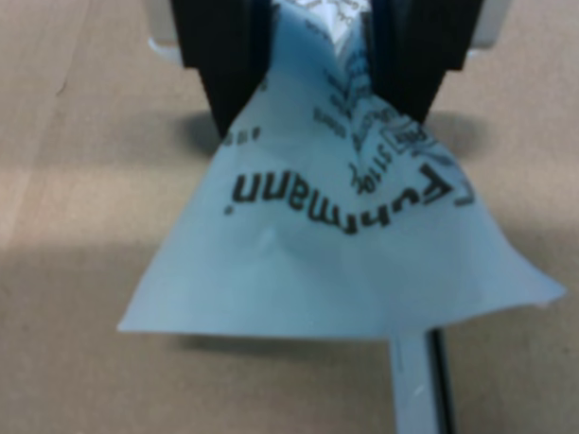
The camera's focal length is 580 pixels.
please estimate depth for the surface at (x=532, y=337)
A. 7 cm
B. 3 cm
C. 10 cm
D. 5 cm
C. 10 cm
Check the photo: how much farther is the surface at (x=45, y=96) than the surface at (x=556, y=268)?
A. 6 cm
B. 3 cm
B. 3 cm
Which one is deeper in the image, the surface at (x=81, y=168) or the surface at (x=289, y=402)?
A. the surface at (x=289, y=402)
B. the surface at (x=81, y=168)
B. the surface at (x=81, y=168)
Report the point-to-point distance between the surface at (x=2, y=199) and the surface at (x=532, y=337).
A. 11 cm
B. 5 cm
A. 11 cm
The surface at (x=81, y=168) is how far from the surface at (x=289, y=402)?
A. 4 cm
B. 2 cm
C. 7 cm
C. 7 cm
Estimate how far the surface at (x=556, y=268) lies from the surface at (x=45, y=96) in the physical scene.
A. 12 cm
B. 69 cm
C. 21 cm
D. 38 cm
A. 12 cm
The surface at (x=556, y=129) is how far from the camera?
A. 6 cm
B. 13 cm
B. 13 cm
